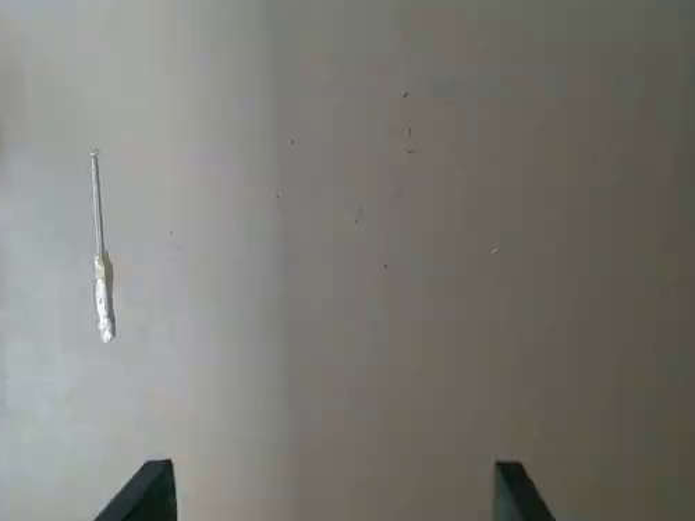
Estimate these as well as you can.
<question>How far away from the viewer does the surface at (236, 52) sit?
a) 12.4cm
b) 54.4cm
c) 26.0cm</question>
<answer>b</answer>
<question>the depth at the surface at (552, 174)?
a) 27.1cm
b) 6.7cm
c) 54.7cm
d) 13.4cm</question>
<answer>c</answer>
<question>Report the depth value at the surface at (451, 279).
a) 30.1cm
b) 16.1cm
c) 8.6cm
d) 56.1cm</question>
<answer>d</answer>
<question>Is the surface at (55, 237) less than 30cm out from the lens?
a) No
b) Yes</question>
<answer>a</answer>
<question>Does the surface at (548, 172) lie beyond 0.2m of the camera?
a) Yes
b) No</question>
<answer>a</answer>
